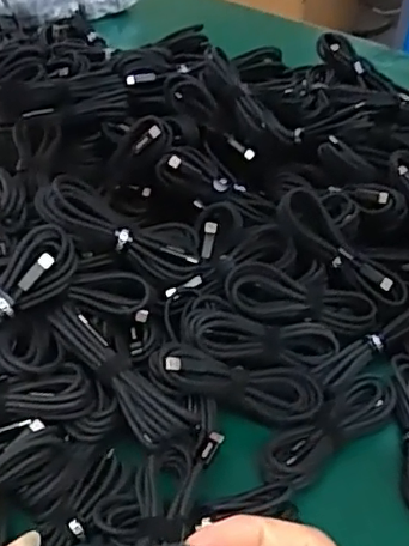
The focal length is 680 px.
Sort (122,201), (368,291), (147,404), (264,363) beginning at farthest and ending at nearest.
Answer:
(122,201), (368,291), (264,363), (147,404)

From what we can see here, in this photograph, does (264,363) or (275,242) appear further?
(275,242)

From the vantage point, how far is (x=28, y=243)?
42.6 cm

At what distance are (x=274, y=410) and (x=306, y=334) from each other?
0.190 feet

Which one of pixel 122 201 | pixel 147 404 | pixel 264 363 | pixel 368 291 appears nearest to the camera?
pixel 147 404

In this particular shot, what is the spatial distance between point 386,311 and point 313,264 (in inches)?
2.45

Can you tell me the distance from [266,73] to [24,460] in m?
0.437

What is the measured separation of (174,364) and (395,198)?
225 mm

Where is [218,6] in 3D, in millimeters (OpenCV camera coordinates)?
(18, -361, 939)

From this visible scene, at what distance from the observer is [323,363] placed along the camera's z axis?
0.449 meters

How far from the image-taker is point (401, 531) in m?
0.422

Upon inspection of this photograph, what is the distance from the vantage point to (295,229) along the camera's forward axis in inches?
19.16

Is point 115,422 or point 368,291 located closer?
point 115,422

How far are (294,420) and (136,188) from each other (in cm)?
22.6

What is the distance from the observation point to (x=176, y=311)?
0.467m

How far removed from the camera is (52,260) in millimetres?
415

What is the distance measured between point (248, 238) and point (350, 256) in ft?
0.243

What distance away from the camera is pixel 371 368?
463 millimetres

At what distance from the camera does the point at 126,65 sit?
59.6 cm

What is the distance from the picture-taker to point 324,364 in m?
0.448

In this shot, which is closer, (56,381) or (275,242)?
(56,381)

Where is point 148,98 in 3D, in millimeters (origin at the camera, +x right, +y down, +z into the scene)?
(-49, -151, 599)

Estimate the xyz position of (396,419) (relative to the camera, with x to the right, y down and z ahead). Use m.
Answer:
(0.123, 0.094, 0.439)
